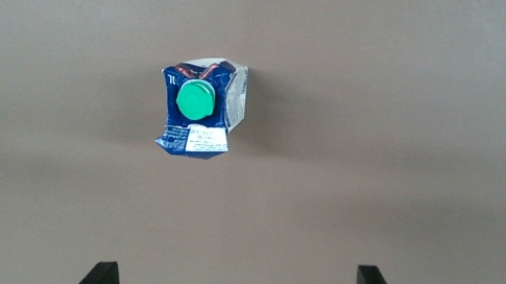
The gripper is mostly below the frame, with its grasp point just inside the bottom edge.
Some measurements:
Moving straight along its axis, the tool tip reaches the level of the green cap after 0.18 m.
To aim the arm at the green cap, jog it 0.05 m to the left and 0.06 m up.
